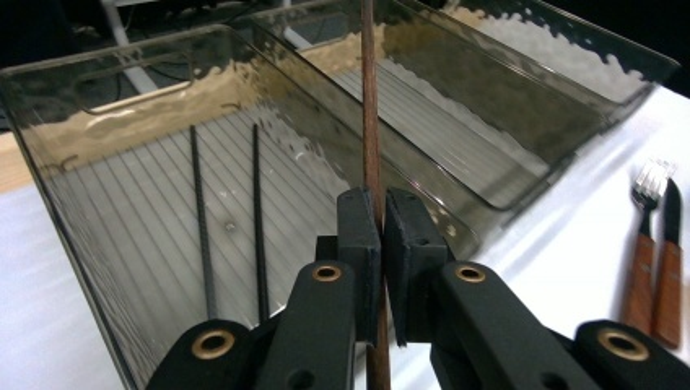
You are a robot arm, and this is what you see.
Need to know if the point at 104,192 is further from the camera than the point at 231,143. no
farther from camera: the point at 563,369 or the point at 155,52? point at 155,52
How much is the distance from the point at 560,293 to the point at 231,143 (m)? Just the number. 0.279
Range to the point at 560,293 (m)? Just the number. 0.250
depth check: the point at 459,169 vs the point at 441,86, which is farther point at 441,86
